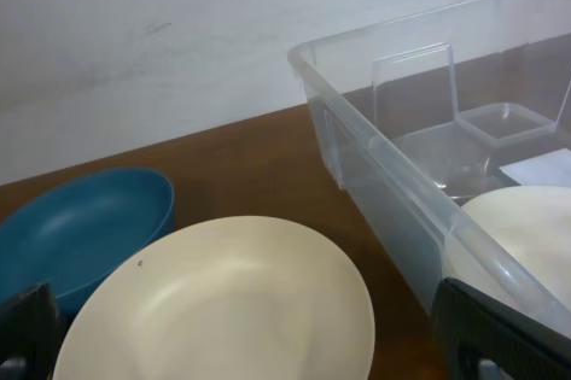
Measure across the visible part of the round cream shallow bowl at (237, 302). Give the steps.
Actual size ≈ 19.5 cm
Edges: (89, 297), (368, 297)
Apparent size = 368 − 89 = 279 px
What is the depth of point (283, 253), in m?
0.316
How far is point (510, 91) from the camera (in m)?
0.472
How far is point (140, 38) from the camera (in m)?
0.553
